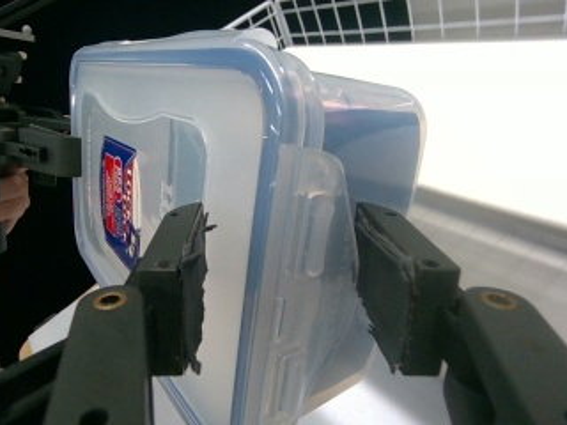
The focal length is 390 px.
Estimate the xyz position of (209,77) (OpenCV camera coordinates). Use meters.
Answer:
(-0.019, -0.035, 0.097)

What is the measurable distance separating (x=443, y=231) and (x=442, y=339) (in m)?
0.363

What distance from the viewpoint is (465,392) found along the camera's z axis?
66mm

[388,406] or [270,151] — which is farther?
[388,406]

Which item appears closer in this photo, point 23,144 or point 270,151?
point 270,151

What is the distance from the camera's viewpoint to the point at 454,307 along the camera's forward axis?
2.86 inches

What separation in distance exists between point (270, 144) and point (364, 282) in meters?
0.040

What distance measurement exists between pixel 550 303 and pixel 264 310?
0.326 meters

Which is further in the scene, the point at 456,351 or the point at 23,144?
the point at 23,144

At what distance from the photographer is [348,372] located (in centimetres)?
13.5

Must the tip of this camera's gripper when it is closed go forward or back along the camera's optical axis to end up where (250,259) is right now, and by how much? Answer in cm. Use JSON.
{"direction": "back", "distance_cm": 2.7}

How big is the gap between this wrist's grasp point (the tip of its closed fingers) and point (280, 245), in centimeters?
2.8

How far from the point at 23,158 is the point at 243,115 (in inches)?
7.40

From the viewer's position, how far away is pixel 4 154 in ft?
0.677

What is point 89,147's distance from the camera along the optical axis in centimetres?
21.9

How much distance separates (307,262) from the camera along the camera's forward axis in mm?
90

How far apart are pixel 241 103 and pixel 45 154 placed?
0.574 feet

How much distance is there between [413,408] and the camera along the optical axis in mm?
310

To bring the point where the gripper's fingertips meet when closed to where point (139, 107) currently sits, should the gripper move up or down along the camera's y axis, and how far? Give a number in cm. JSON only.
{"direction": "up", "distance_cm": 5.1}

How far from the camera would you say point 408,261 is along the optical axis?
75 millimetres

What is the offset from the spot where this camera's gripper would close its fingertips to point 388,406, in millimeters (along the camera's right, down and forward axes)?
(85, 149, 204)

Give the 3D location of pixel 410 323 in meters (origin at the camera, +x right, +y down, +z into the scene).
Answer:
(0.023, 0.021, 0.074)

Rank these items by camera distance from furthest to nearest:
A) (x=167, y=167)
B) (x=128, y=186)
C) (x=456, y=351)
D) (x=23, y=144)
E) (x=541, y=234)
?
(x=541, y=234)
(x=23, y=144)
(x=128, y=186)
(x=167, y=167)
(x=456, y=351)

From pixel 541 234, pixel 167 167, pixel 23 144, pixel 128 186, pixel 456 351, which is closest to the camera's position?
pixel 456 351

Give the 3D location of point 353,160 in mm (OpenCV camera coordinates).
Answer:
(18, -13, 100)

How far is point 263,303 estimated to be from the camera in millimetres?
87

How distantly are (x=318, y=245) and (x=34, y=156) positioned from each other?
0.648 feet
